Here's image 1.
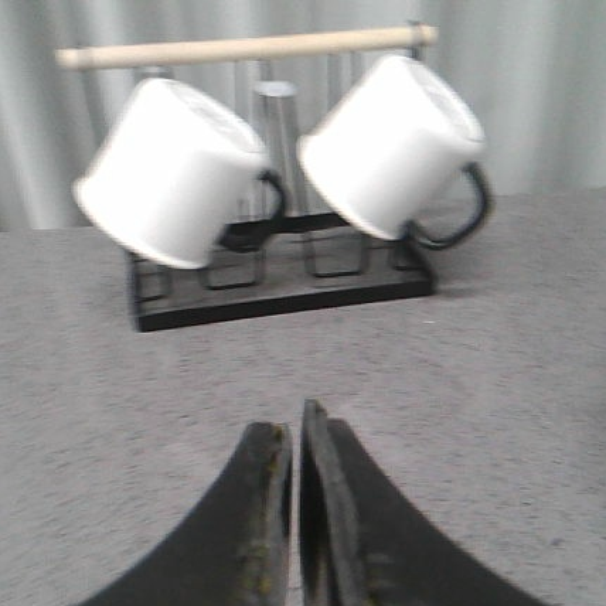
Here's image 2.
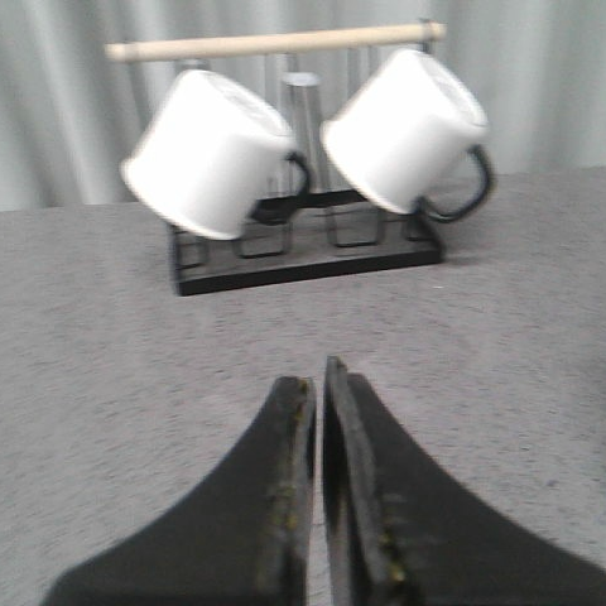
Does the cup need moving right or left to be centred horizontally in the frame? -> right
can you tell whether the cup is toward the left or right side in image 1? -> left
